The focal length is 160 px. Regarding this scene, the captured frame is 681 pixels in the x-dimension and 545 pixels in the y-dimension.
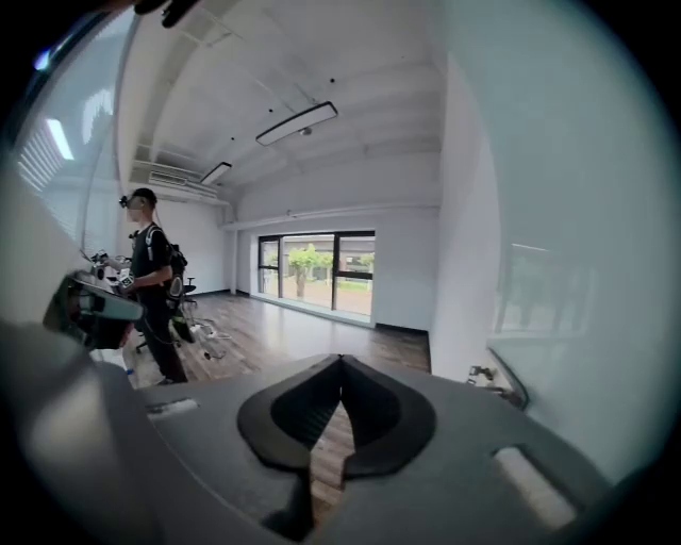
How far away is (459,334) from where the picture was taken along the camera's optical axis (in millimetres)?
848

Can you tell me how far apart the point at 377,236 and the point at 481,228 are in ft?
6.653

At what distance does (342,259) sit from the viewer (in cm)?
316.3

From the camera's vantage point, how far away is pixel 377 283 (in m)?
2.628

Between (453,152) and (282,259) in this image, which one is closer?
(453,152)

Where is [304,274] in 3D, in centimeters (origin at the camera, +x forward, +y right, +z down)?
(358.7, -87.5, 6.3)

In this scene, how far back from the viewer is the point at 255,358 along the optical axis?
1.631 metres

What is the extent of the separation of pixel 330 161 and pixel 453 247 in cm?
269.3

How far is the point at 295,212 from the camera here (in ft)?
9.128

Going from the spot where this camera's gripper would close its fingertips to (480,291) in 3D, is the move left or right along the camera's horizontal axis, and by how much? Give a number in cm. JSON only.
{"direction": "right", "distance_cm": 65.1}

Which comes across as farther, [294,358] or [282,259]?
[282,259]

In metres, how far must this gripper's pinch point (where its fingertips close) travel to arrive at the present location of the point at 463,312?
1.056

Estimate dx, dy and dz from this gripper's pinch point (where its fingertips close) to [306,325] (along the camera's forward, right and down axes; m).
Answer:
(2.547, -0.620, 0.870)

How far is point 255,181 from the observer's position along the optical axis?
3600 mm

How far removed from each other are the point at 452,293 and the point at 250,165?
431.3cm

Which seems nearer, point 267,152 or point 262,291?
point 267,152

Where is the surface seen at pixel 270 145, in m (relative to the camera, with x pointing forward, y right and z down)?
(2.325, -1.306, -2.262)

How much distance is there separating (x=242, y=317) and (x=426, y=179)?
12.878 ft

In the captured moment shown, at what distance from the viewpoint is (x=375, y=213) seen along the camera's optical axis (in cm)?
255.7

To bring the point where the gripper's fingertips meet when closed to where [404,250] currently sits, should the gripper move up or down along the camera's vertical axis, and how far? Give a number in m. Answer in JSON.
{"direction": "up", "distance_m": 0.374}

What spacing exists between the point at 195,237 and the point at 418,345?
5.364 metres

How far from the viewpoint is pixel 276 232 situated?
11.768 feet

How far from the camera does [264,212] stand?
3.508 m

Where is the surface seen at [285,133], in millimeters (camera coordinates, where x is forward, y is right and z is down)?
(1587, -719, -1712)

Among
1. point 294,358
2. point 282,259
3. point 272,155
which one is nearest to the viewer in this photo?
point 294,358

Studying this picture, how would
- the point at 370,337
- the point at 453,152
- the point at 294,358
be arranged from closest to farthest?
the point at 453,152 → the point at 294,358 → the point at 370,337

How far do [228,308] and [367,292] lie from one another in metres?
2.975
